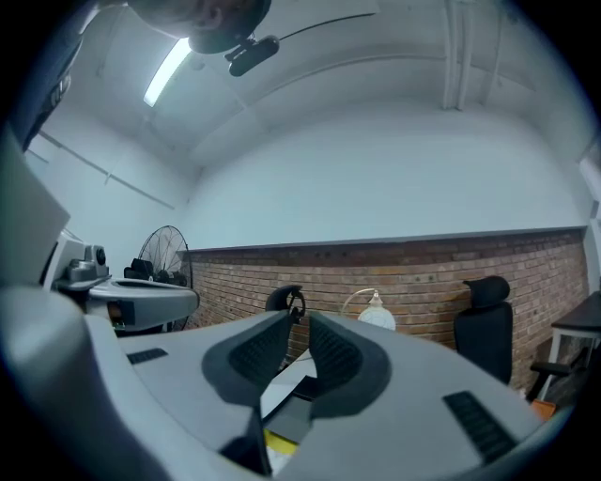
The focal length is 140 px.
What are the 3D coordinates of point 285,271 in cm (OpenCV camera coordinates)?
(-11.8, 23.2, 108.1)

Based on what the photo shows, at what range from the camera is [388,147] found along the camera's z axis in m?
0.902

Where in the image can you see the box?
[292, 418]

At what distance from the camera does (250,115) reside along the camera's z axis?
1.496 metres

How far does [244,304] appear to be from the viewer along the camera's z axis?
1.144m

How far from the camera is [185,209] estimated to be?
2140mm

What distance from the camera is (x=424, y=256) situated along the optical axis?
0.716m

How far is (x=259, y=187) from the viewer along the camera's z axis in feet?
4.391

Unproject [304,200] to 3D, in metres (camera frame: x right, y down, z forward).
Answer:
(0.027, -0.312, 1.059)

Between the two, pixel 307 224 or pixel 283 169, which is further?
pixel 283 169

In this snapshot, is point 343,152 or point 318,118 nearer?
point 343,152

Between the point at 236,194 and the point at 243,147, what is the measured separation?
1019 mm

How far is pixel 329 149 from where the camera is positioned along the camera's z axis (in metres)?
1.129

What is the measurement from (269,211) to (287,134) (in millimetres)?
1088

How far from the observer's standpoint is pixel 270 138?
5.260 feet

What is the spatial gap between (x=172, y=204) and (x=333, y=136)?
2.681 m

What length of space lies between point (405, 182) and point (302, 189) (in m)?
0.752

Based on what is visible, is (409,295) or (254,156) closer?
(409,295)
